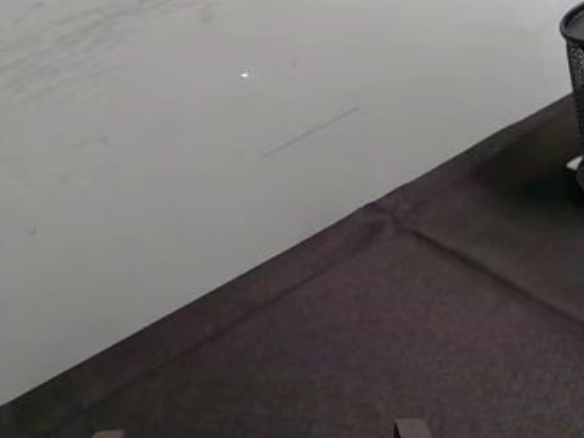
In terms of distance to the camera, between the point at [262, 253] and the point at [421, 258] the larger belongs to the point at [262, 253].
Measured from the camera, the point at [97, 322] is 72.8 centimeters away.
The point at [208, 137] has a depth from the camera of 69.9 centimeters.
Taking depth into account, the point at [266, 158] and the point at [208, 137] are 7.0 centimeters apart.
